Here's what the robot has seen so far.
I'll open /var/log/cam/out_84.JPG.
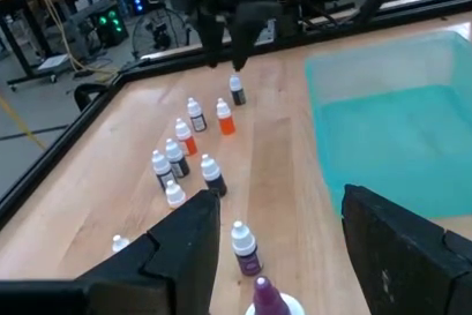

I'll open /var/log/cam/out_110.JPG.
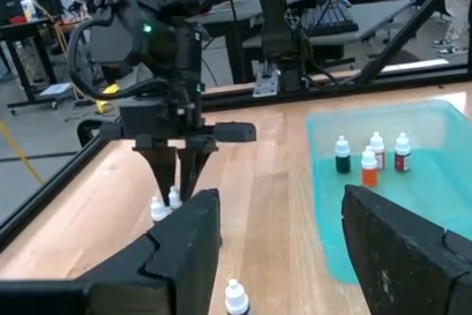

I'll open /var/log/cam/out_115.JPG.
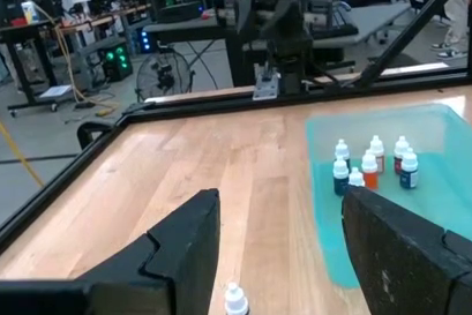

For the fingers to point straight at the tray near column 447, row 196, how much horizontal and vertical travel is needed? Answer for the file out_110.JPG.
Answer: Adjust 0.213 m right and 0.152 m down.
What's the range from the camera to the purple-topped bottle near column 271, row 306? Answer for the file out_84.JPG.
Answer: 0.145 m or so.
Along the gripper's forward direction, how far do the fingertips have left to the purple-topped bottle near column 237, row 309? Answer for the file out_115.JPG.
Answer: About 0.121 m along the axis.
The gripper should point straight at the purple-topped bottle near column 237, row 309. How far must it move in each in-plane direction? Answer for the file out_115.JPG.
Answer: 0.015 m left and 0.167 m down, roughly.
